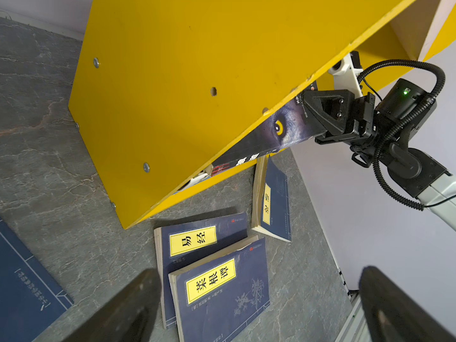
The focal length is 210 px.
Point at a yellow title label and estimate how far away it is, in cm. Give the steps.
Position in the image: (202, 284)
Opposite edges: (187, 293), (234, 266)
Span in the image = √((234 − 187)² + (293 − 266)²) = 54 px
Real span ≈ 8.9 cm
Distance = focal length × real span / span in the image = 210 × 8.9 / 54 = 34.6 cm
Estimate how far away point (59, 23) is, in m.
0.389
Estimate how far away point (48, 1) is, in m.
0.357
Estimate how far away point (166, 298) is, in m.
0.313
